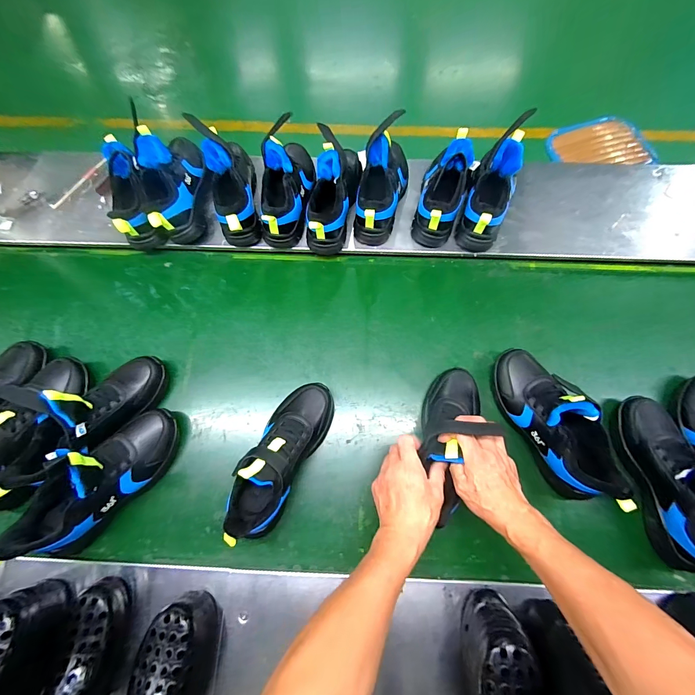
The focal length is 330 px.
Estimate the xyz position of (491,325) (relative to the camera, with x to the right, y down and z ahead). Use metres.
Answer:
(0.279, -0.042, 0.643)

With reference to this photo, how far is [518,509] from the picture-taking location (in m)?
0.404

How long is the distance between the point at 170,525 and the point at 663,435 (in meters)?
0.830

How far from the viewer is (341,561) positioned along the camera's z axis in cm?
53.5

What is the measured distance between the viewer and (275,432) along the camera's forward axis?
528mm

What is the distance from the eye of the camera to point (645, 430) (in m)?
0.548

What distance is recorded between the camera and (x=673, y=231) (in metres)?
0.738

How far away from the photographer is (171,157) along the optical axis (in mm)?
608

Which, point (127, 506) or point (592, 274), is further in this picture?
point (592, 274)

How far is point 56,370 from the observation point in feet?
1.912

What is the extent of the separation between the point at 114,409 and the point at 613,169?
1127mm

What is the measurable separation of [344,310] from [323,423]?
224 millimetres

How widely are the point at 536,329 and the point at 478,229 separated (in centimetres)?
22.2

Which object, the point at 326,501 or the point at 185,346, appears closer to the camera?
the point at 326,501

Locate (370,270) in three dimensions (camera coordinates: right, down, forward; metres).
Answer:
(0.049, -0.160, 0.688)

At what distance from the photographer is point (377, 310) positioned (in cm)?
66.3

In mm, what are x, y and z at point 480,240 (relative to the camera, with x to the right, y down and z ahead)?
(260, -209, 647)

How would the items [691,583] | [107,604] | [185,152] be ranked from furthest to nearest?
[185,152] > [691,583] > [107,604]

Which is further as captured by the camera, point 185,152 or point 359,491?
point 185,152

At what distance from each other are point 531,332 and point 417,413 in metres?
0.270

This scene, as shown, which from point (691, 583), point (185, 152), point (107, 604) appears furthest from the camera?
point (185, 152)

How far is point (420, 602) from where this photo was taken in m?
0.497

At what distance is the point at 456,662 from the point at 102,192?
41.83 inches
